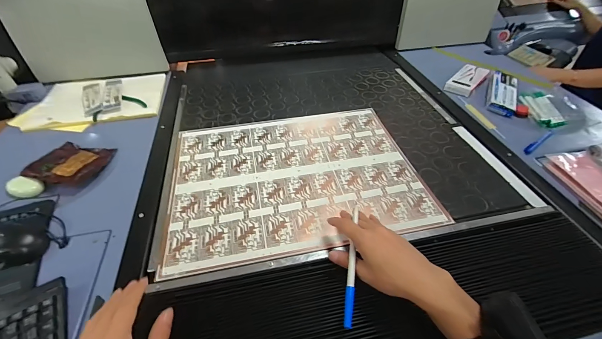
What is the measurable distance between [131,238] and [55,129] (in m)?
0.433

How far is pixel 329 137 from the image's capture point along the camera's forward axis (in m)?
0.670

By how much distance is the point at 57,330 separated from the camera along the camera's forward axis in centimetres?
35.4

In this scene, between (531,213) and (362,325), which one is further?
(531,213)

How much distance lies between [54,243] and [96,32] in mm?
678

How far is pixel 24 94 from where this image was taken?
2.621 ft

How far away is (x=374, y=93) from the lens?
82.8 cm

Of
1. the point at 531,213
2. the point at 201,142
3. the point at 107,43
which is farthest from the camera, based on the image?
the point at 107,43

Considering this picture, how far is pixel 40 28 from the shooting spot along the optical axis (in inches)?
31.31

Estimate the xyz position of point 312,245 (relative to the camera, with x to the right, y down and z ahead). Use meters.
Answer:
(0.019, 0.124, 0.461)

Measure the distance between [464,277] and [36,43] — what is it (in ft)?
3.965

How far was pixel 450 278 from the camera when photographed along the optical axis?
0.333 metres

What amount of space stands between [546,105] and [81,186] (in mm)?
1176

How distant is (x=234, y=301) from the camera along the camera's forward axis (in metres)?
0.395

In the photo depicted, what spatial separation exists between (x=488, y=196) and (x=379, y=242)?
0.316 metres

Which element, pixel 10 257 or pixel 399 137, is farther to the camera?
pixel 399 137

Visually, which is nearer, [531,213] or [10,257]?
[10,257]

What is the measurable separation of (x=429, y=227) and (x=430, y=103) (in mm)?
447

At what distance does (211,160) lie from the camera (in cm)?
61.4

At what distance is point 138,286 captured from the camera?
34.6 cm

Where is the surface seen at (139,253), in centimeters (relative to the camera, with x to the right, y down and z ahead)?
(-26.2, 13.6, 45.6)

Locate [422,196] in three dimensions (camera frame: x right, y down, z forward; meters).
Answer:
(0.232, 0.052, 0.535)

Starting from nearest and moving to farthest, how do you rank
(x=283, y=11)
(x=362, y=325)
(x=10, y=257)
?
(x=362, y=325)
(x=10, y=257)
(x=283, y=11)
